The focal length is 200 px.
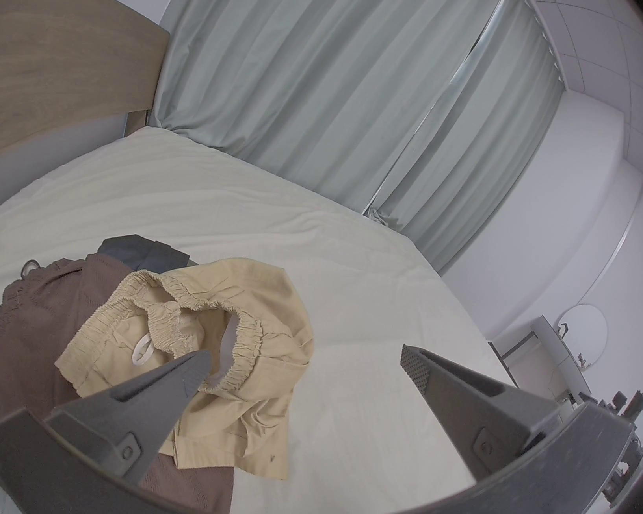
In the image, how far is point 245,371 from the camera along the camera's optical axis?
6.34 inches

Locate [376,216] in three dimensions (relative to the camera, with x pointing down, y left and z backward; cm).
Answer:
(-29.9, -41.2, -148.0)

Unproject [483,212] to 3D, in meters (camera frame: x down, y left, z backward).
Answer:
(-0.410, -1.567, -1.659)

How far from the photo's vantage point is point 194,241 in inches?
15.00

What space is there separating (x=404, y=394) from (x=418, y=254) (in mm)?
1230

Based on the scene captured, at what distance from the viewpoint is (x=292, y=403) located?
26.6 centimetres

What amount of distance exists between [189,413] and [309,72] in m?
1.271

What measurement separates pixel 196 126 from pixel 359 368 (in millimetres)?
1206

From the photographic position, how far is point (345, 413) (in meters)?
0.294

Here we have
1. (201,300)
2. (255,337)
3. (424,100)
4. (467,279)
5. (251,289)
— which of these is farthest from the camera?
(467,279)

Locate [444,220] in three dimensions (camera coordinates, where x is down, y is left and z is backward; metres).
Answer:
(-0.312, -1.080, -1.635)

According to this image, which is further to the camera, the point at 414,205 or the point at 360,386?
the point at 414,205

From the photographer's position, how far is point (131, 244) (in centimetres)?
23.4

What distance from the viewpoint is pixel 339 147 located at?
108.7 centimetres

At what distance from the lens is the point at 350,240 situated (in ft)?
2.918

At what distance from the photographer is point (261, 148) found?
0.993 metres

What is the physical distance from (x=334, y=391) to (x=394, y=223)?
1.429 m

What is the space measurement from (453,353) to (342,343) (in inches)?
19.98

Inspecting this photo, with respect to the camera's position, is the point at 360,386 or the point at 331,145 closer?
the point at 360,386

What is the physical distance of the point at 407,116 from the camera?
3.383 ft

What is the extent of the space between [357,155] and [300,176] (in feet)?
1.206

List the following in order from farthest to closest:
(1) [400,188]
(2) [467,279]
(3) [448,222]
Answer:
(2) [467,279], (3) [448,222], (1) [400,188]
